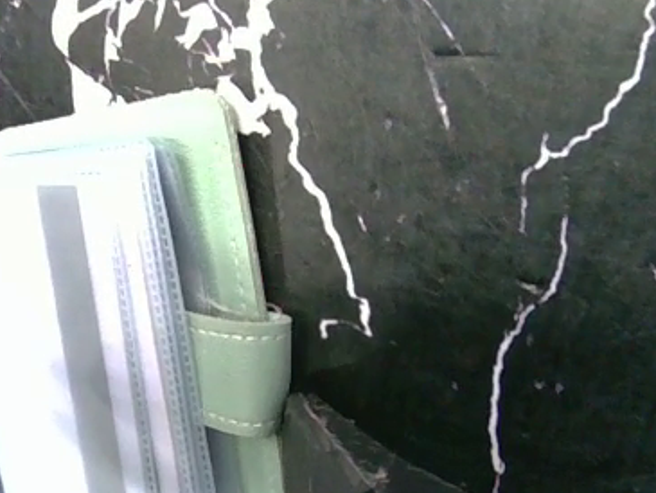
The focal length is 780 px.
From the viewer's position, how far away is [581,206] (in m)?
0.124

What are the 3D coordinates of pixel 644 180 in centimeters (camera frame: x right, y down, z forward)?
(4.2, -0.9, 12.0)

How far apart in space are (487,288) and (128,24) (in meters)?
0.082

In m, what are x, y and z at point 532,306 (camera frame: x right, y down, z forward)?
(0.031, 0.010, 0.130)

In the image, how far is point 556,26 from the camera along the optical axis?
120 mm

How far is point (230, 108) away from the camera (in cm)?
14.4

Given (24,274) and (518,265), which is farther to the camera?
(24,274)

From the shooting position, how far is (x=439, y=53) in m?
0.127

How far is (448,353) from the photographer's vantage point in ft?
0.451

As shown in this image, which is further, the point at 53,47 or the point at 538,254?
the point at 53,47

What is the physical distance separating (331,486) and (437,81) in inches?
2.51

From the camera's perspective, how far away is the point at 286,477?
0.466ft

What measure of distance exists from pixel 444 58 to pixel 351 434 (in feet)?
0.193

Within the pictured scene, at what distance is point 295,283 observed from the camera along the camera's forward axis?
14.7 cm

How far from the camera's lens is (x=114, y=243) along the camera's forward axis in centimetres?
14.3

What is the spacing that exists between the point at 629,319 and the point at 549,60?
0.039 metres

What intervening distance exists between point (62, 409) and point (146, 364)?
0.029 metres

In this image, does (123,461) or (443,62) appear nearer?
(443,62)

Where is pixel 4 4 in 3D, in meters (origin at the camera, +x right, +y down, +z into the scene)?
(-0.069, -0.052, 0.162)

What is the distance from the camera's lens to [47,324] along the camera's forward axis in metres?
0.157
